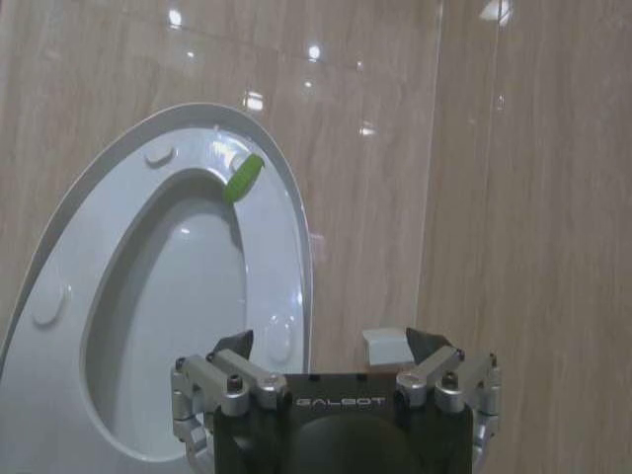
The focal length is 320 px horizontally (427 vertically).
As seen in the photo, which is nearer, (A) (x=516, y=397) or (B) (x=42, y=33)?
(A) (x=516, y=397)

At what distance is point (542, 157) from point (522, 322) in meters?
0.175

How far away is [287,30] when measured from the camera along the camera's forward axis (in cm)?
79.0

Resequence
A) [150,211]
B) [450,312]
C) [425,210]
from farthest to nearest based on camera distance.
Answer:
[425,210] > [450,312] > [150,211]

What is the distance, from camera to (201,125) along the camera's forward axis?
0.511 m

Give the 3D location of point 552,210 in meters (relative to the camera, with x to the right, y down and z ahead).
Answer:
(0.303, -0.038, 0.412)

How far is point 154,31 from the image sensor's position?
76.4 centimetres

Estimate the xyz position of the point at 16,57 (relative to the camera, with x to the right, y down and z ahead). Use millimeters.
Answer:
(-708, -335, 730)

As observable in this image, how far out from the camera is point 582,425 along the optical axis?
1.117ft

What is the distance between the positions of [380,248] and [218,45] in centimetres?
54.8

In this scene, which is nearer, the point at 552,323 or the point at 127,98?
the point at 552,323

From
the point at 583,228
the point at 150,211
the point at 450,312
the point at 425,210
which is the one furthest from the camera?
the point at 425,210

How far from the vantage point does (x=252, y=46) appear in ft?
2.567

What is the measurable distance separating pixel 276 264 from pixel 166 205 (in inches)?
7.57

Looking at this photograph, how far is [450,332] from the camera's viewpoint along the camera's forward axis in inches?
24.84

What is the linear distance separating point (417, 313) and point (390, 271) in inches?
4.00

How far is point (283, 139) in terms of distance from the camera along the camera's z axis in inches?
31.02

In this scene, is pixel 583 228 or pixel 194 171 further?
pixel 194 171

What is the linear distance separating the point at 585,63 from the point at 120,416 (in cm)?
70.0

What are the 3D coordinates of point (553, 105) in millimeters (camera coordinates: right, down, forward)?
(319, -148, 431)

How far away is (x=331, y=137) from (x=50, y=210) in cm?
66.9

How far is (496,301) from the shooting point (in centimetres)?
50.6

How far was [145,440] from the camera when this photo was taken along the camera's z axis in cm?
45.3
